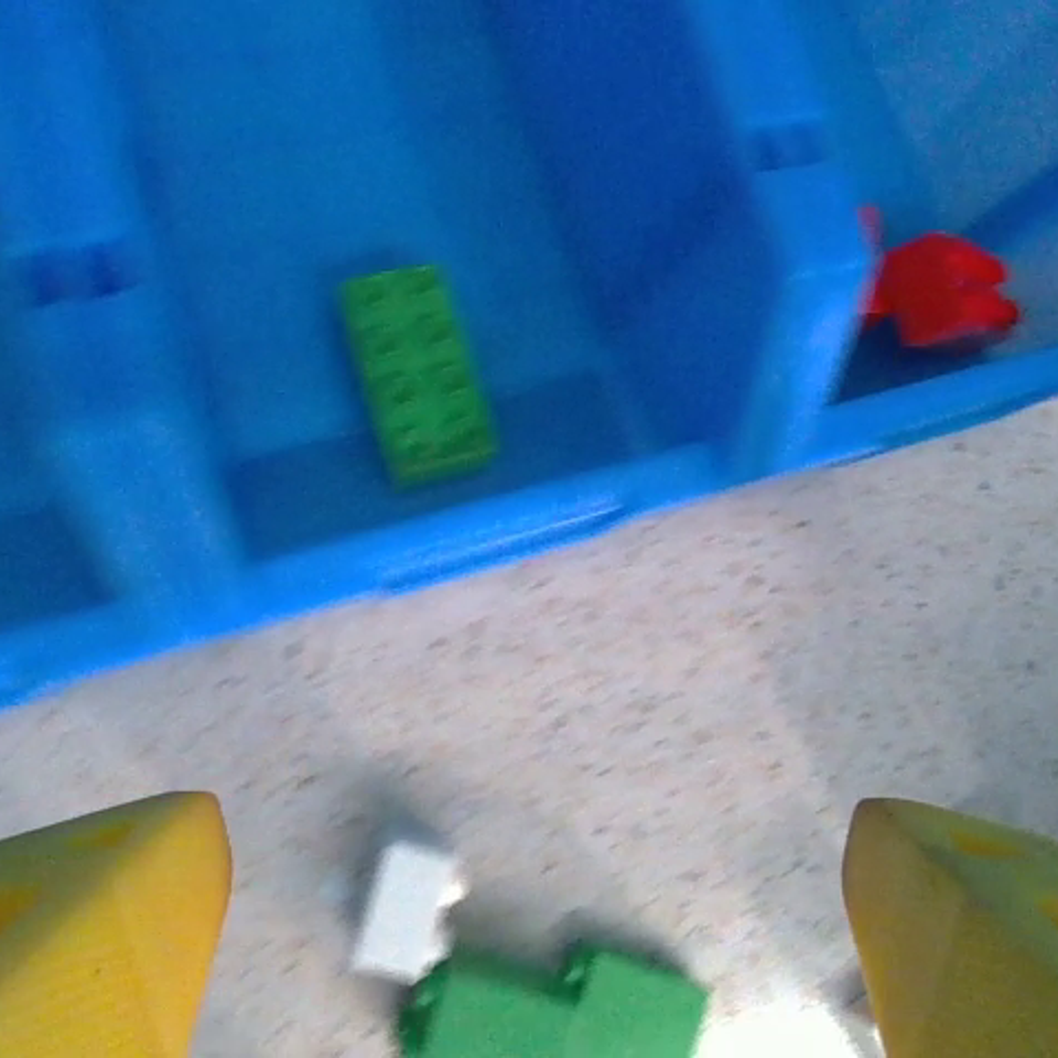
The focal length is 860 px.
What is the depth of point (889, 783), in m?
0.292
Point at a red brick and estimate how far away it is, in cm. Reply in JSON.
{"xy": [940, 292], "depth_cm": 27.3}
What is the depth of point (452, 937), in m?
0.255
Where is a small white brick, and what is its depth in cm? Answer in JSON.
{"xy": [404, 907], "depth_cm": 22.4}
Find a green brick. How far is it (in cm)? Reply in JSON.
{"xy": [411, 371], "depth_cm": 25.8}
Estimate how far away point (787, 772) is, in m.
0.285
